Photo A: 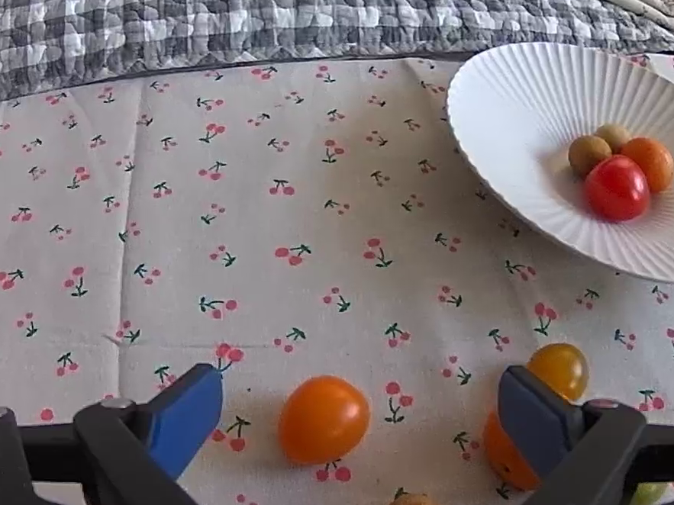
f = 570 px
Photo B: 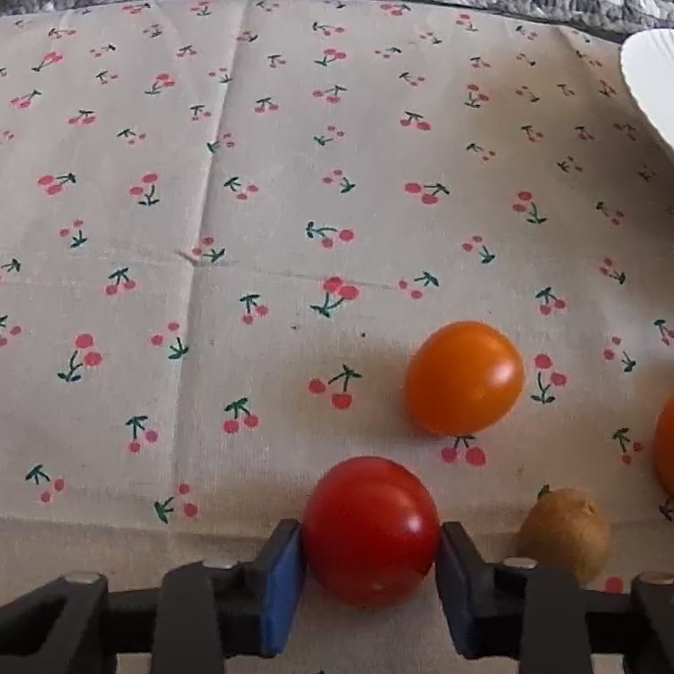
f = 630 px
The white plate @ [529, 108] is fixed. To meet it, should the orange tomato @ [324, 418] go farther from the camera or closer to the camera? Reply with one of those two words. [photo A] farther
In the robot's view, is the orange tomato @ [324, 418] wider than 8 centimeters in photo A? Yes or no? no
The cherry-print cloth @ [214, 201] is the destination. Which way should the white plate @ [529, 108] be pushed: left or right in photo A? left
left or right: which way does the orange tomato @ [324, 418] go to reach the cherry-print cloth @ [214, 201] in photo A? left
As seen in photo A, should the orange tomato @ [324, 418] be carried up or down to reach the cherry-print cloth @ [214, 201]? up
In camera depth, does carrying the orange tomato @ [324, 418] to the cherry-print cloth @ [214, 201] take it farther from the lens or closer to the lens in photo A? farther
